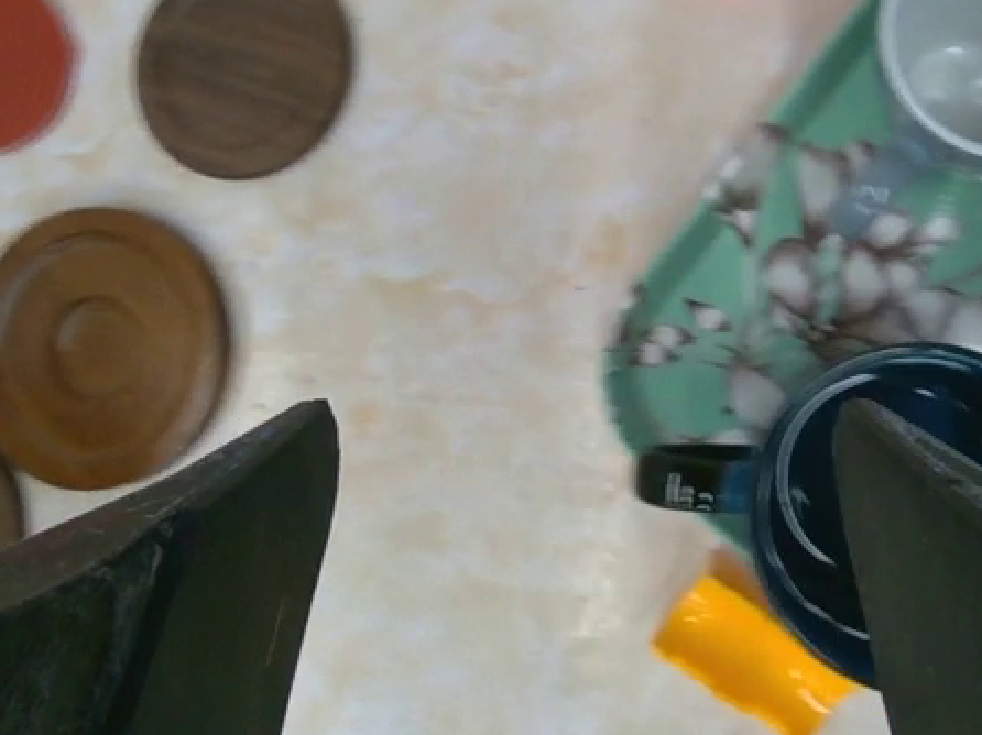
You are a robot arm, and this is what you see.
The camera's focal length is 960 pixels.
Input: Should someone push the dark blue cup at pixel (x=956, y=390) leftward, as the camera sees it, to bring it within the gripper's reach?
Output: Yes.
Input: Which side should I shove the dark blue cup from, right or left, so it slides out of the frame across the closer side edge?
Output: Left.
